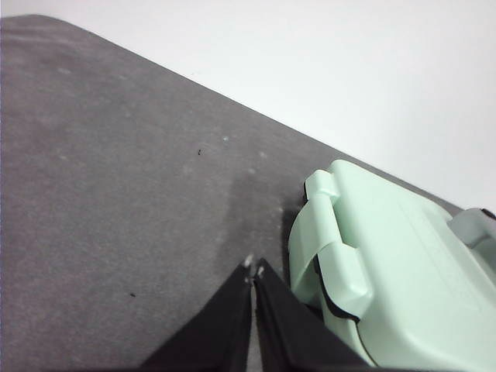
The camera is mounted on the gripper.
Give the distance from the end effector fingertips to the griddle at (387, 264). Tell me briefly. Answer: I'd put it at 170mm.
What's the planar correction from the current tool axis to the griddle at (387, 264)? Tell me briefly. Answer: It's 97mm to the right and 74mm down.
